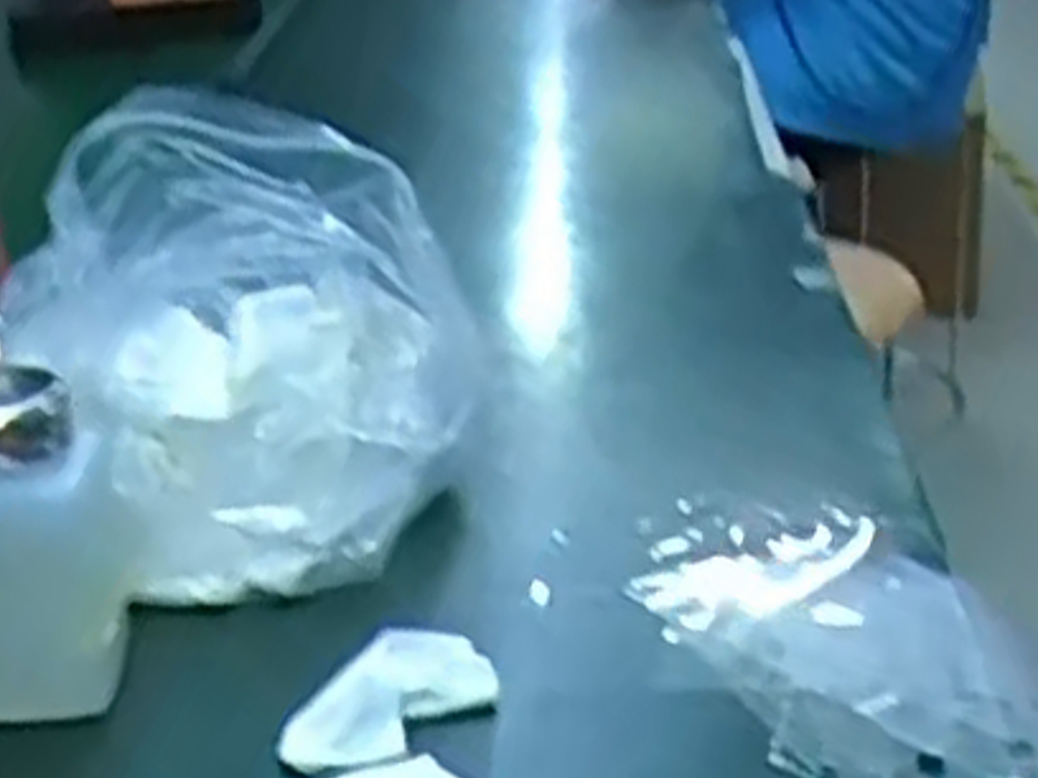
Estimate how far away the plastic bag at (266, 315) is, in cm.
59.3
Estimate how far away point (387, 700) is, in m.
0.509
